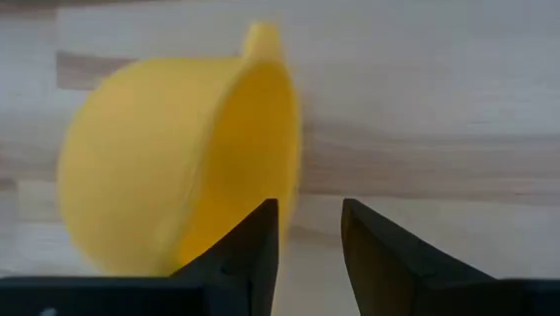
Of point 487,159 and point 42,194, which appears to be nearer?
point 487,159

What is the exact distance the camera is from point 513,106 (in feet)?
0.375

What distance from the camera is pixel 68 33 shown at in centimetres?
15.3

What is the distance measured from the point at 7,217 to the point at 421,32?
0.688 feet

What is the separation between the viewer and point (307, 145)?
0.129 meters

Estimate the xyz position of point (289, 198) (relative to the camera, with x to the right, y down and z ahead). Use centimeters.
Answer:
(0.4, 1.7, 13.3)

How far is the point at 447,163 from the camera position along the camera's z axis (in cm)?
11.9

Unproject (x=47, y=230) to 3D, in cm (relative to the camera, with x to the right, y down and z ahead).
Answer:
(-11.4, 3.6, 15.6)

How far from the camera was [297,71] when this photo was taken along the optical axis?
0.427ft

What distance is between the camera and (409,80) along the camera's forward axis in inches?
4.77

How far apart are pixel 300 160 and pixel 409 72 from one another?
0.174 ft

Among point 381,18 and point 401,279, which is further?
point 381,18

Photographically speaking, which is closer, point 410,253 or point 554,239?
point 410,253

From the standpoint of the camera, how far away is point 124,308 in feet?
0.111

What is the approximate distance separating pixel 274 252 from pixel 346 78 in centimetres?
7.5

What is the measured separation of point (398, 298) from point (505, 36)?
0.104 m

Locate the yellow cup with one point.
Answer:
(178, 166)

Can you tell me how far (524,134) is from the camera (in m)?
0.114
